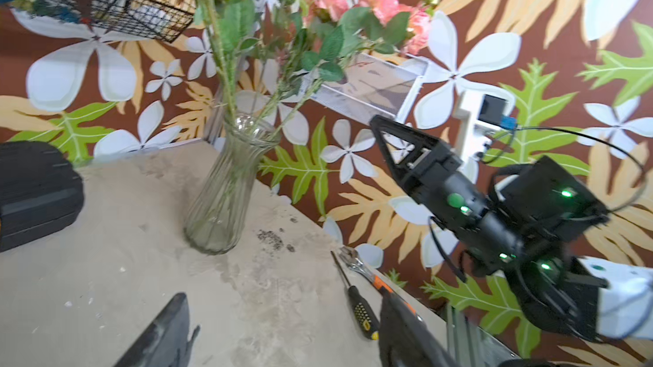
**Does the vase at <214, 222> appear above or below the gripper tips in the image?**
Above

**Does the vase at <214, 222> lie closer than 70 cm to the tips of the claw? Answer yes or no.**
Yes

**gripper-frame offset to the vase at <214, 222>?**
Left 11.4 cm; down 23.7 cm; forward 31.4 cm

